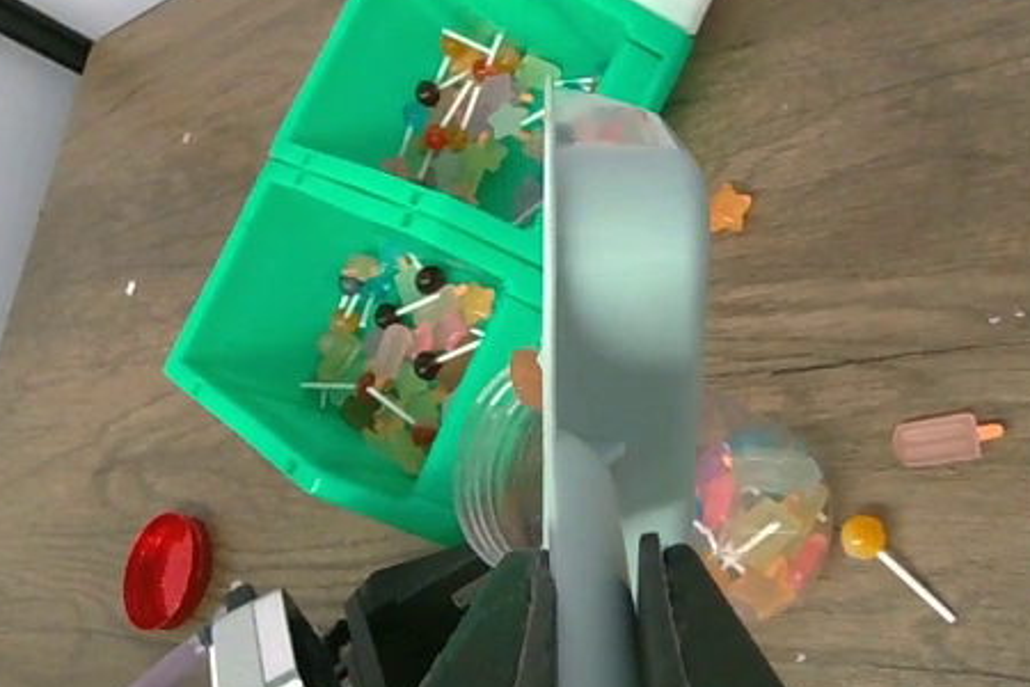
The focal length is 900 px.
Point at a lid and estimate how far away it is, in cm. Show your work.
Position in the image: (165, 575)
Edge pixels: (168, 514), (168, 628)
Size in pixels = 628 − 514 = 114 px
Real size ≈ 6.4 cm
Distance from the camera = focal length × real size ÷ size in pixels = 900 × 6.4 ÷ 114 = 50.5 cm
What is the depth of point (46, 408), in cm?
66.1
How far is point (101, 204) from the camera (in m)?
0.728
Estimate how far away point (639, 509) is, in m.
0.125
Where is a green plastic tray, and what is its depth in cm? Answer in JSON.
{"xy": [243, 356], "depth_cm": 45.7}
